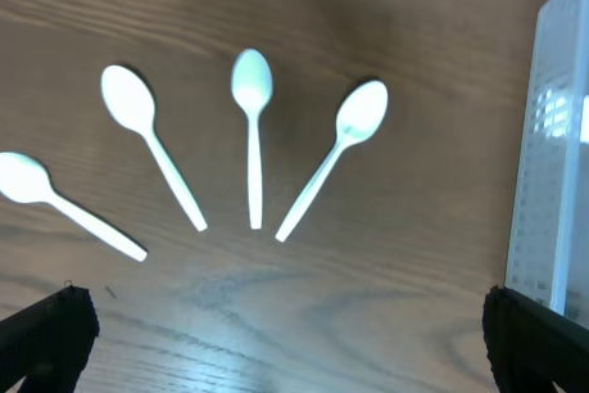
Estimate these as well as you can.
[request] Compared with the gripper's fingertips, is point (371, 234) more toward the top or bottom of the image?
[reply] top
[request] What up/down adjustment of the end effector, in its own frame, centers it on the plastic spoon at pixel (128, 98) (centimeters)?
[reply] 4.0 down
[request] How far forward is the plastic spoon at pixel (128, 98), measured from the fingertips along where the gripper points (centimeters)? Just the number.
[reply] 29.0
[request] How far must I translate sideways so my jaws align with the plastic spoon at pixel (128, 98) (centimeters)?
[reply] 14.0 to the left
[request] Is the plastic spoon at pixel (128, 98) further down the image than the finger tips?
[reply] no
